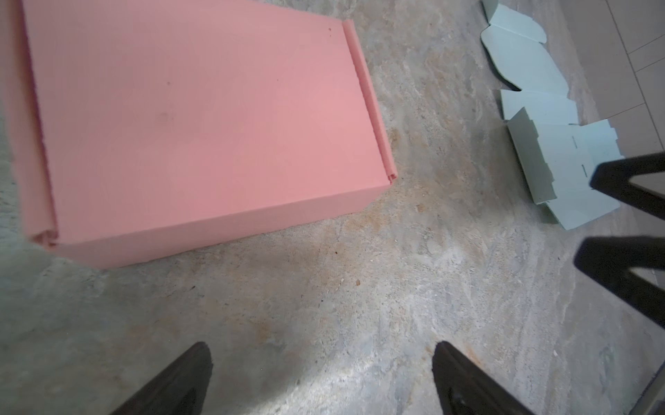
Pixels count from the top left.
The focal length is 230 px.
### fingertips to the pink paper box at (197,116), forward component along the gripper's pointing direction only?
around 1.9 inches

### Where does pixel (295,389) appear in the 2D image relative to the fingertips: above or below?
below

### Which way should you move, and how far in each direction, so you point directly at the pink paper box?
left by 2.0 inches and up by 3.2 inches

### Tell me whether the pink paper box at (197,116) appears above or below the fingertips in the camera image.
above

